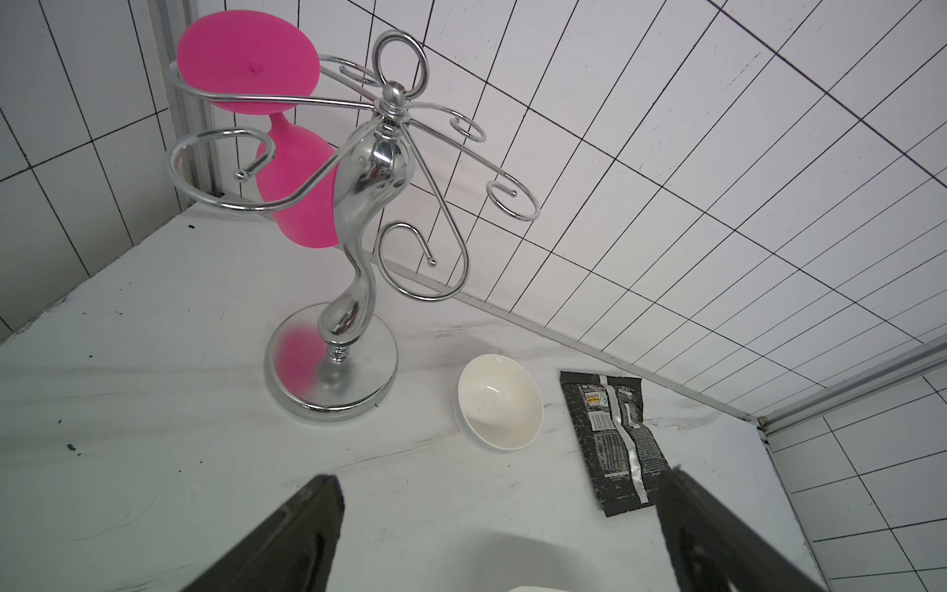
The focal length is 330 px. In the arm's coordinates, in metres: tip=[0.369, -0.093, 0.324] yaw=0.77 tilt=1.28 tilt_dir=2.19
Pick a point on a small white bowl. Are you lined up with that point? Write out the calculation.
Small white bowl: pixel (499, 400)
Where the gripper would land if it went straight down: below the picture
Error right in the picture ≈ 0.154 m
Error up in the picture ≈ 0.198 m
Picture right, in the arm's axes = (cos(yaw), sin(yaw)) = (cos(0.77), sin(0.77)) = (0.718, 0.696)
Picture up, in the arm's axes = (-sin(yaw), cos(yaw)) = (-0.696, 0.718)
Move = error right * picture right + error up * picture up = 0.154 * (0.718, 0.696) + 0.198 * (-0.696, 0.718) = (-0.027, 0.249) m
Goal = tip + move = (0.369, -0.093) + (-0.027, 0.249) = (0.342, 0.156) m
Distance to move = sqrt((-0.027)^2 + 0.249^2) = 0.250 m
Lined up (within 0.02 m)? 0.250 >= 0.02, so no
